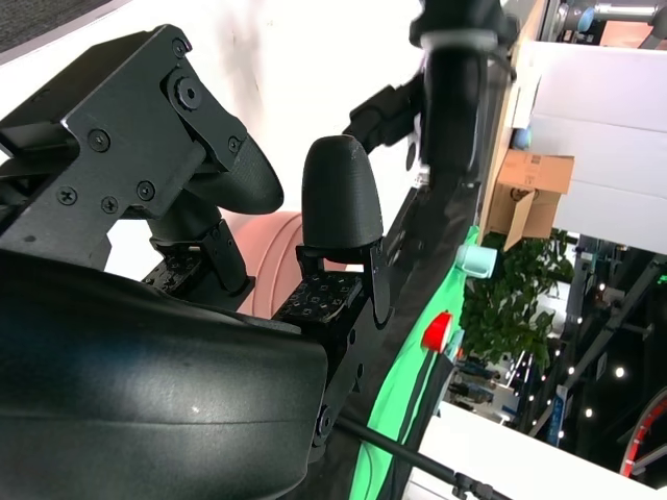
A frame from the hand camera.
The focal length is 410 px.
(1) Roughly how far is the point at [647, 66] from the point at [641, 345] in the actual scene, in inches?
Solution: 158.6 in.
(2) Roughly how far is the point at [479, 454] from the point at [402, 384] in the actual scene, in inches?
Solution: 43.5 in.
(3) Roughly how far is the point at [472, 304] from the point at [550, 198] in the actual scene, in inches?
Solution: 70.8 in.
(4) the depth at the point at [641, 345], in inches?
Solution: 177.3 in.
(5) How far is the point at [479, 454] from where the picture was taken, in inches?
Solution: 68.1 in.
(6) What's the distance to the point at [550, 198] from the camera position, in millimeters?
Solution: 1923 mm.
